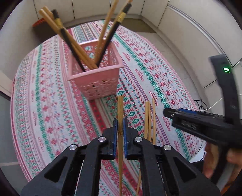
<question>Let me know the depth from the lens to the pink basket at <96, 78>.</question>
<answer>129 millimetres.</answer>
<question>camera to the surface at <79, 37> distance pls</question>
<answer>265 millimetres.</answer>
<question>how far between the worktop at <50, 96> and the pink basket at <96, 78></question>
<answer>160 millimetres.</answer>
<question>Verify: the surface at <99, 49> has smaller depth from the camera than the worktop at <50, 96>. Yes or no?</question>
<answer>Yes.</answer>
